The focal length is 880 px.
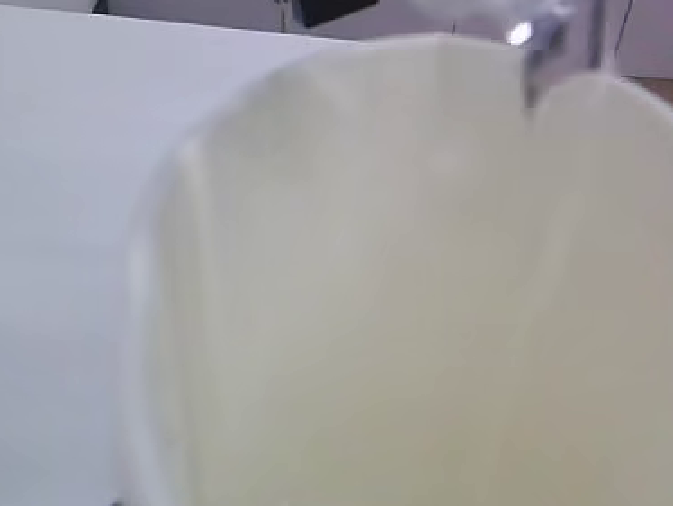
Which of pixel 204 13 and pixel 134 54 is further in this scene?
pixel 204 13

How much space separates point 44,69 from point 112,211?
0.116 m

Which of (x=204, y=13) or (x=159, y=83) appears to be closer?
(x=159, y=83)

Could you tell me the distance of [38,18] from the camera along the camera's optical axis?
449mm

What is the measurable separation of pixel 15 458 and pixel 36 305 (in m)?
0.060

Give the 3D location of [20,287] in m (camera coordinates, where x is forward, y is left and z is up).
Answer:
(0.293, 0.100, -0.011)

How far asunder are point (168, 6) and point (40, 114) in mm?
1682

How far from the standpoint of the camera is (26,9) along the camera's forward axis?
1.491 feet

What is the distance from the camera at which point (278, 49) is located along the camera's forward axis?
45.4 cm

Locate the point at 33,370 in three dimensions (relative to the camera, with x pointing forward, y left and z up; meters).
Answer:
(0.266, 0.087, -0.034)

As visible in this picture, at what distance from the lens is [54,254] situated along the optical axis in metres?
0.308

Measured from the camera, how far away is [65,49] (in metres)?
0.426

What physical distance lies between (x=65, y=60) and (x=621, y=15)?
6.319ft

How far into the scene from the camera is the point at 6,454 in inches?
9.52

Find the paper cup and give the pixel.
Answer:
(495,389)

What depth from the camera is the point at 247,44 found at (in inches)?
17.87

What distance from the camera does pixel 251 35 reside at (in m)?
0.459
